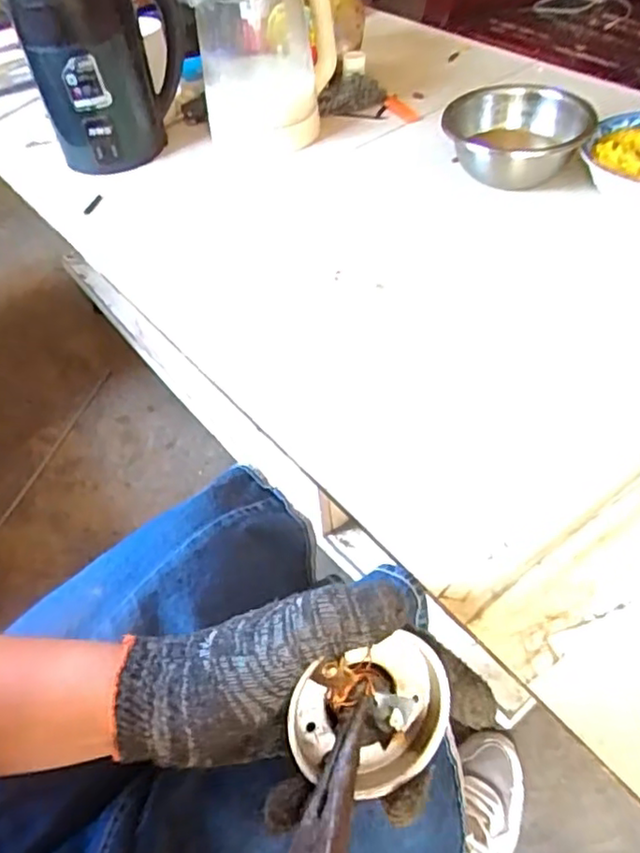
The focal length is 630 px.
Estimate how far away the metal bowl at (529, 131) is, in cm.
75.9
